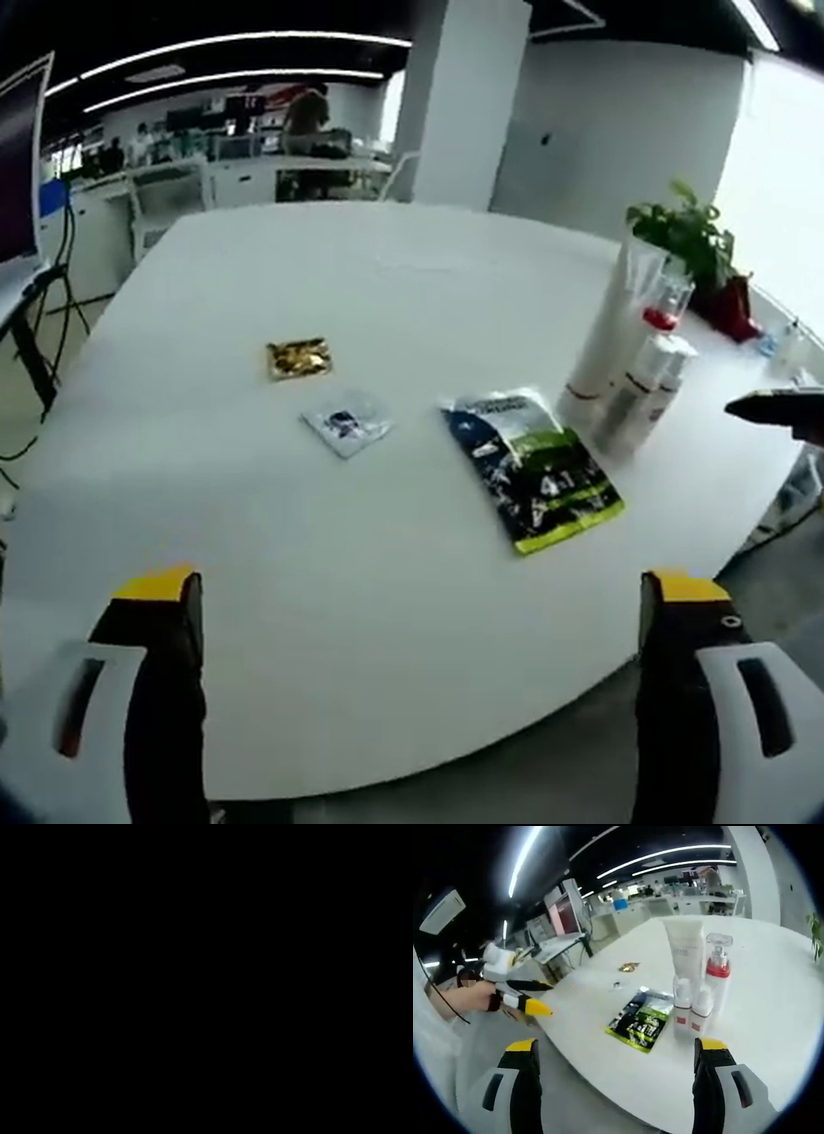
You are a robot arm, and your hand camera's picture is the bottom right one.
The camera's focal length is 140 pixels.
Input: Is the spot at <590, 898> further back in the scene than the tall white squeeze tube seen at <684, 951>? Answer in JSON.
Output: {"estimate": true}
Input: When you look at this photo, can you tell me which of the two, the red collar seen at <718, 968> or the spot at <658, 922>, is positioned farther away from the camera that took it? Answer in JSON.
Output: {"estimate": "spot at <658, 922>"}
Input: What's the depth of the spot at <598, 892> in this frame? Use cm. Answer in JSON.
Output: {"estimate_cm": 427}
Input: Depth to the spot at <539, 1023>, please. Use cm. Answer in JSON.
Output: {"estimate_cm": 39}
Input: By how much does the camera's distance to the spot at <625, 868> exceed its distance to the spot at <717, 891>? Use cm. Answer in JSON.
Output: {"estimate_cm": 183}
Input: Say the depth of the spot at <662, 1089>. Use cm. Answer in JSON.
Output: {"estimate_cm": 15}
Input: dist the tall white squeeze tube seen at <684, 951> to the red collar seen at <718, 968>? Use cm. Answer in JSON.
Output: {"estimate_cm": 6}
